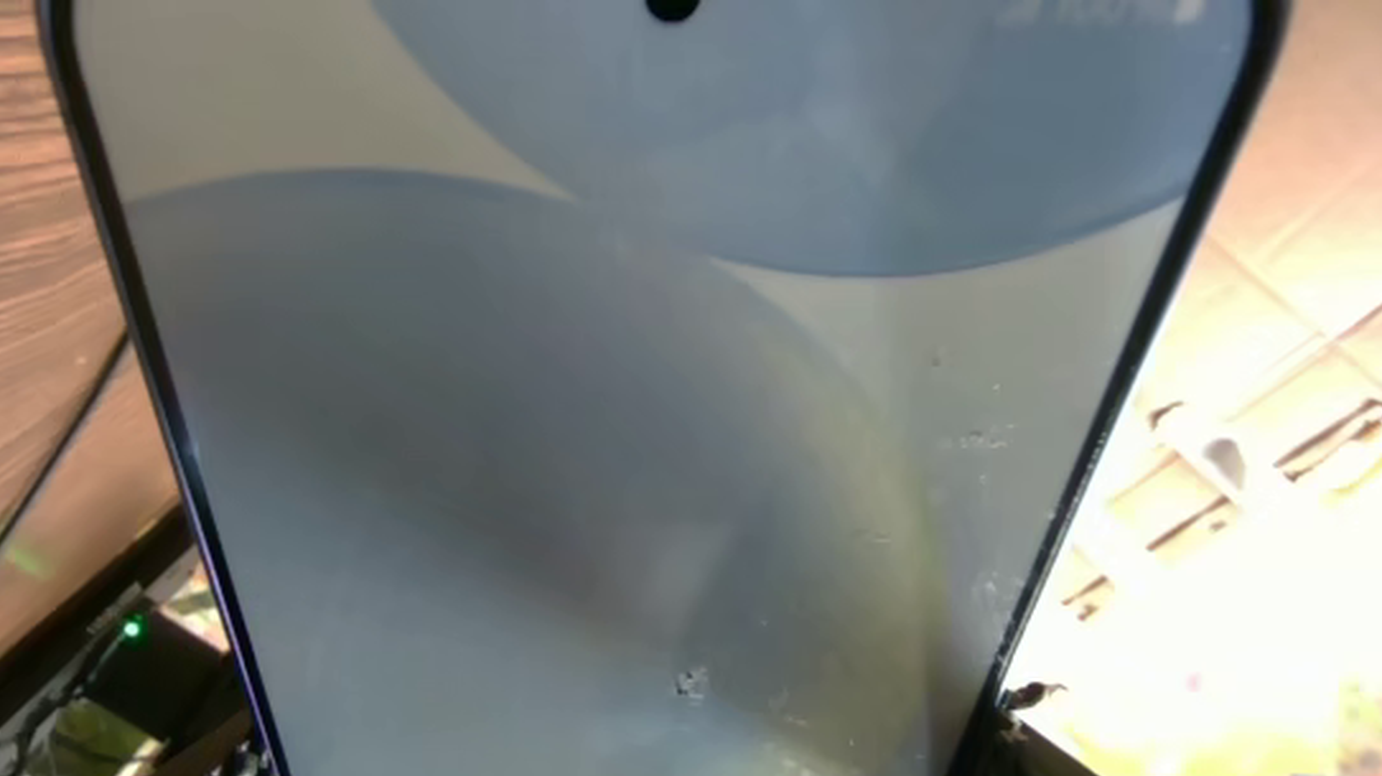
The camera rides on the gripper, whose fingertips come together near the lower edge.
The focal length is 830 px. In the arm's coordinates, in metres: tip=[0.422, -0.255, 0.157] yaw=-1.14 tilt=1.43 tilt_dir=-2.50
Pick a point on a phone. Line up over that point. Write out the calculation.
Phone: pixel (645, 293)
Spot straight below the gripper: (579, 751)
Error right in the image ≈ 0.046 m
Error up in the image ≈ 0.023 m
Image right, in the arm's axes = (cos(yaw), sin(yaw)) = (cos(-1.14), sin(-1.14)) = (0.418, -0.909)
Image up, in the arm's axes = (-sin(yaw), cos(yaw)) = (0.909, 0.418)
Move = error right * image right + error up * image up = 0.046 * (0.418, -0.909) + 0.023 * (0.909, 0.418) = (0.040, -0.032) m
Goal = tip + move = (0.422, -0.255) + (0.040, -0.032) = (0.462, -0.287) m
Distance to move = sqrt(0.040^2 + (-0.032)^2) = 0.051 m
Lined up to begin with (within 0.02 m)? 0.051 >= 0.02, so no
